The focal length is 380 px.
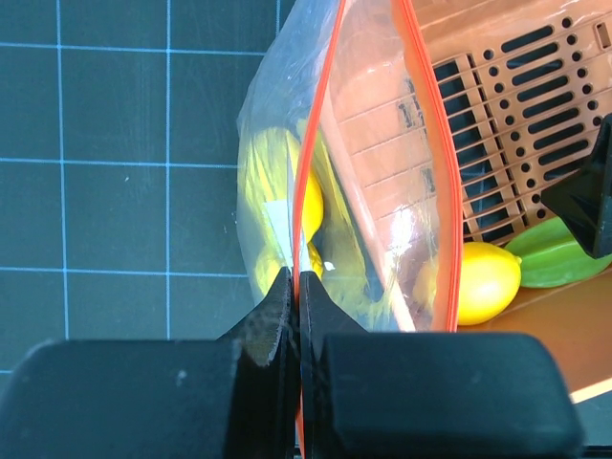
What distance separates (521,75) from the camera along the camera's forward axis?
0.345 meters

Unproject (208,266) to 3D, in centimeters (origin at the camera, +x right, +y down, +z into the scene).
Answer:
(-9.8, 3.5, 37.5)

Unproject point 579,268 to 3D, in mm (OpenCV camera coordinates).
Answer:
(227, 31, 310)

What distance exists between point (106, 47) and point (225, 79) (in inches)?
4.54

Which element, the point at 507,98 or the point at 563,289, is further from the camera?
the point at 507,98

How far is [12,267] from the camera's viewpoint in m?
0.371

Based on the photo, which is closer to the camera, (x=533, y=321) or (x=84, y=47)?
(x=533, y=321)

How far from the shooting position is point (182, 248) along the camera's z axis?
372 millimetres

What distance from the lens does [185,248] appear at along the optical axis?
1.221 ft

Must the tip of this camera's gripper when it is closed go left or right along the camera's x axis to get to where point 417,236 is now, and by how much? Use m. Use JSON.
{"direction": "right", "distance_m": 0.050}

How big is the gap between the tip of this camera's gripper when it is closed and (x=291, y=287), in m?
0.030

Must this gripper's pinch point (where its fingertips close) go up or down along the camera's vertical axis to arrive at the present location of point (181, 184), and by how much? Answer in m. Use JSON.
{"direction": "up", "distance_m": 0.065}

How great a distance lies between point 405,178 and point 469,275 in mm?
169

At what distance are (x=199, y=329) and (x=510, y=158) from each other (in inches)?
13.63

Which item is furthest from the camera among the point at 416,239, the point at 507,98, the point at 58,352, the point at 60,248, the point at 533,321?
the point at 60,248

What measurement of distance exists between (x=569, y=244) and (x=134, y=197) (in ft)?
1.293

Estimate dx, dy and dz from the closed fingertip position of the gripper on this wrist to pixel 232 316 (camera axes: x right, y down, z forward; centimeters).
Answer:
(-7.2, 6.8, 23.1)

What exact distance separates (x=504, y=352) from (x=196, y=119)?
368 mm

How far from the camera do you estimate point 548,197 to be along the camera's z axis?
11.52 inches

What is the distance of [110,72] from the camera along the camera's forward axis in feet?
1.158

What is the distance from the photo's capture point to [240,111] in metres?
0.358

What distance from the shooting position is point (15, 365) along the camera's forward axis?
381mm

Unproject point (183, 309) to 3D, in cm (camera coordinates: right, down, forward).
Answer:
(-12.5, 7.9, 37.9)

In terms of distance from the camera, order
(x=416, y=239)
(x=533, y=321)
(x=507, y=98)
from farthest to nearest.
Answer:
(x=507, y=98), (x=533, y=321), (x=416, y=239)

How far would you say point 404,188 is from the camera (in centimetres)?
16.0

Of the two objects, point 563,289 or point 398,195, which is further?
point 563,289

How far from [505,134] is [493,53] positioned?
2.94 inches
